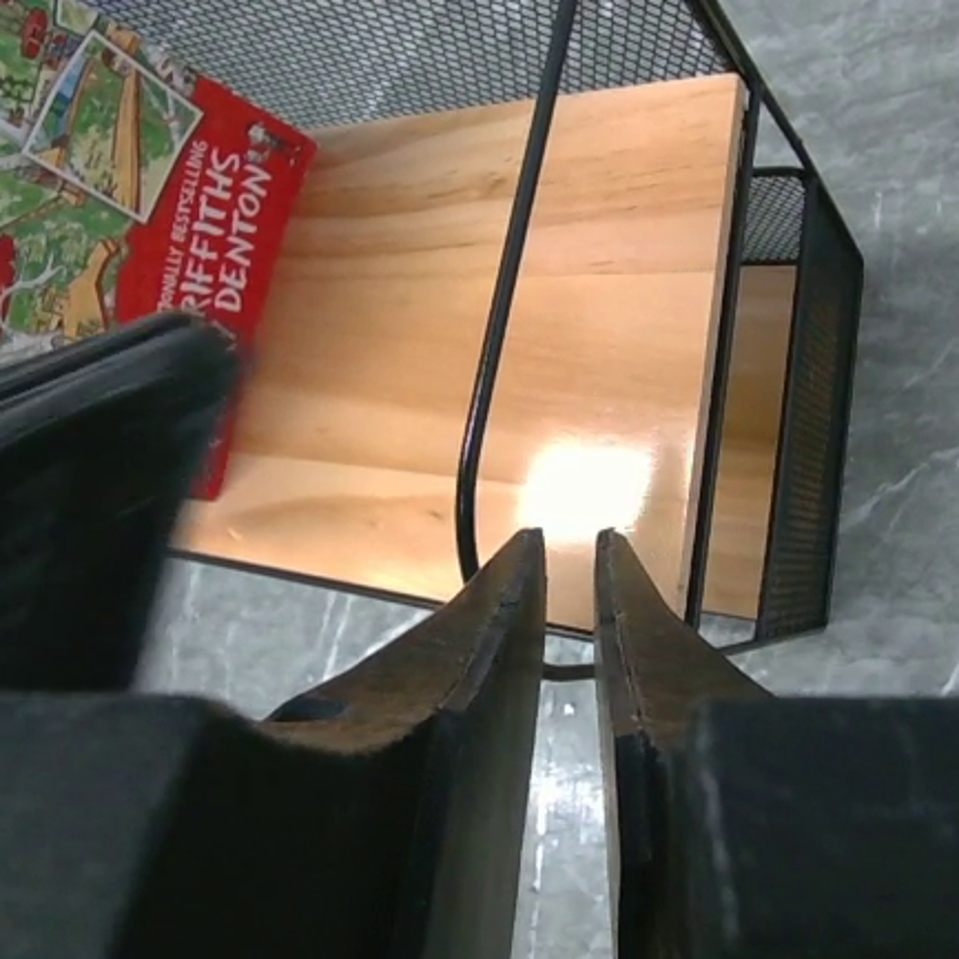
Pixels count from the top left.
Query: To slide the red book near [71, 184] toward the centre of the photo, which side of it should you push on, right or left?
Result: Left.
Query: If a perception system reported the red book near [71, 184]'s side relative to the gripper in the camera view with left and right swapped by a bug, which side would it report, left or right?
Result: Right.
